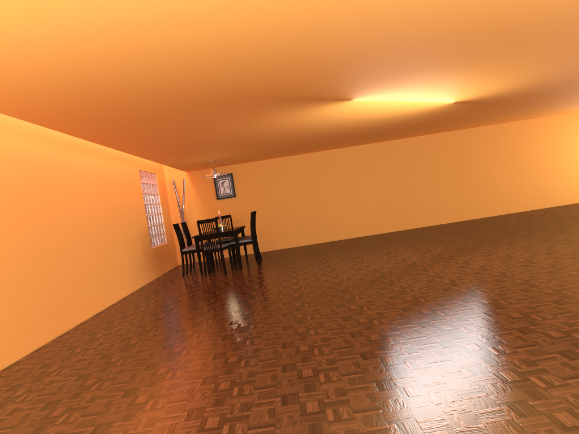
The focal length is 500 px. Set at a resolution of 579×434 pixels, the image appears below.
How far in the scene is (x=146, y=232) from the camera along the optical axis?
25.2 ft

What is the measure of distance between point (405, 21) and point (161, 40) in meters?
1.27

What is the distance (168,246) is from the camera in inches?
350

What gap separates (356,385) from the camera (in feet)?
7.40

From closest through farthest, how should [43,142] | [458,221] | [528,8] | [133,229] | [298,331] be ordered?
[528,8], [298,331], [43,142], [133,229], [458,221]

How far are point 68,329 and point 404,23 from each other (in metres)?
3.90

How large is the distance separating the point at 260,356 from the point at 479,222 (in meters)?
6.76

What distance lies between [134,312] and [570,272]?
3924 millimetres

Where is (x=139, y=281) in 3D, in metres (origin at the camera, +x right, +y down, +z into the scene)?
(-2.08, 0.90, 6.95)

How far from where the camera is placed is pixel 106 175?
6272mm

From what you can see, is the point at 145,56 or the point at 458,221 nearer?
the point at 145,56

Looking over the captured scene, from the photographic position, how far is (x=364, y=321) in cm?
334

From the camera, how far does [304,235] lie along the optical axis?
31.2 feet

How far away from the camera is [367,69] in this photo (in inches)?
142

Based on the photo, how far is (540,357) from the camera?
7.34 feet

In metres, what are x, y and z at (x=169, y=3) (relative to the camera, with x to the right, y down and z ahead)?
(-0.48, -0.85, 1.99)

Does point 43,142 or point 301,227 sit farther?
point 301,227

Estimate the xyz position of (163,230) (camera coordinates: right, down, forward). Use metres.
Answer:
(-2.21, 0.23, 8.78)

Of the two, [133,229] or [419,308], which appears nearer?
[419,308]

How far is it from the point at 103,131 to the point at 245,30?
2.38 m

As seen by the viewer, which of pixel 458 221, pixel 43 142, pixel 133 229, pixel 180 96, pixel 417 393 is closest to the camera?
pixel 417 393

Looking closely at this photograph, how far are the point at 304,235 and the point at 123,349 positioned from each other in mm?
6124

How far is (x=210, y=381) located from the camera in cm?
262
